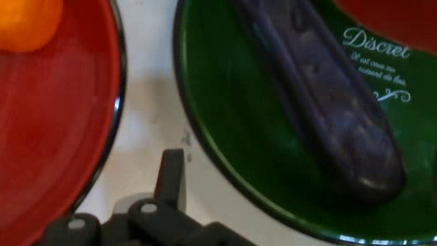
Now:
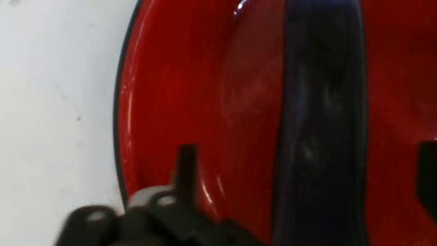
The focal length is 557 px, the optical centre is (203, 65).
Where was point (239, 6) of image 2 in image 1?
out of view
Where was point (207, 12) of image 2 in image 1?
out of view
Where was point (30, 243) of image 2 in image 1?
out of view
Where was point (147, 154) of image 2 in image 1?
out of view
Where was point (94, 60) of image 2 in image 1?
out of view
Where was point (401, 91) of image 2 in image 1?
out of view
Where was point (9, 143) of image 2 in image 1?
out of view
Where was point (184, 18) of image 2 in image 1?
out of view
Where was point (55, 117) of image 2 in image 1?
out of view
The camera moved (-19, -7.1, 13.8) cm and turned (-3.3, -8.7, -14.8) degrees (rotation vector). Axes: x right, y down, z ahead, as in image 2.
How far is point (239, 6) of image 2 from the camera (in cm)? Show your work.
Same point in image 1: out of view, so can't triangulate
Estimated depth ≈ 26.3 cm
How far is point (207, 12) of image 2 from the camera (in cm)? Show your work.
Same point in image 1: out of view, so can't triangulate
Estimated depth ≈ 26.0 cm
